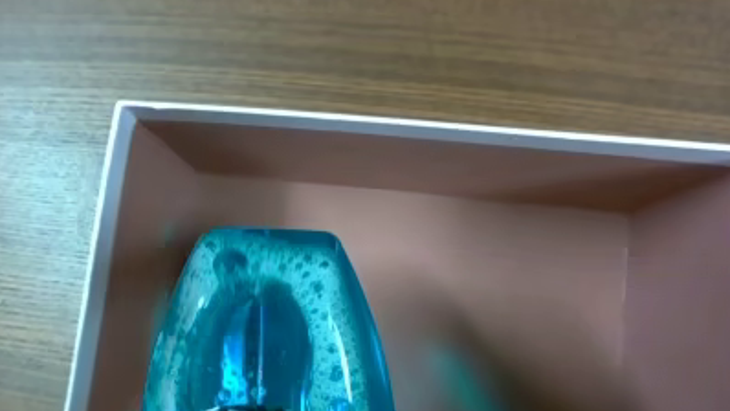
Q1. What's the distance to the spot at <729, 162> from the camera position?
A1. 182 millimetres.

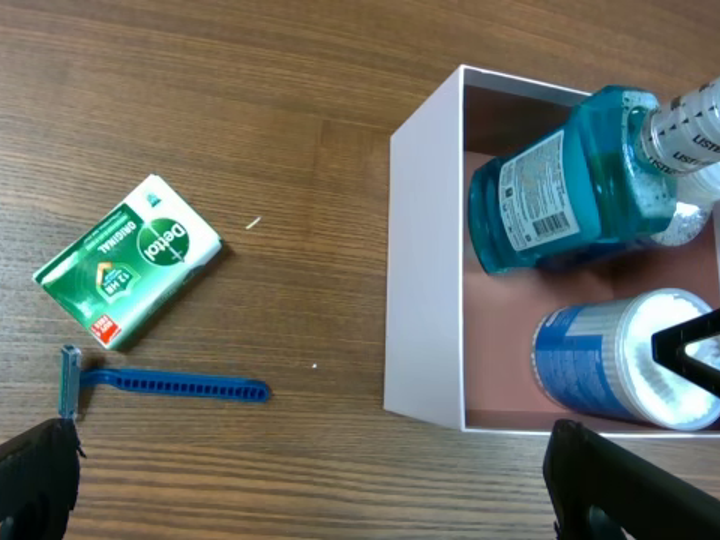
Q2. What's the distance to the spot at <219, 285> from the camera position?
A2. 293 millimetres.

